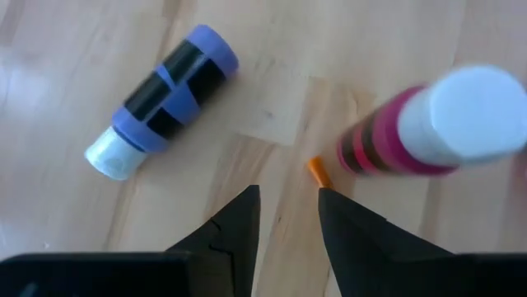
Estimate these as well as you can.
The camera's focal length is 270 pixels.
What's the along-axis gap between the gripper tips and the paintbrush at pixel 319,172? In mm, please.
53 mm along the approach axis.
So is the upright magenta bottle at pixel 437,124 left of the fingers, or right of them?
I'm going with right.
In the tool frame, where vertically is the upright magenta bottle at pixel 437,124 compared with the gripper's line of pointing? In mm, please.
You need 38 mm up.
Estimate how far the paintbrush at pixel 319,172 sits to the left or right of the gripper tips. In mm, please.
Looks like 23 mm to the right.
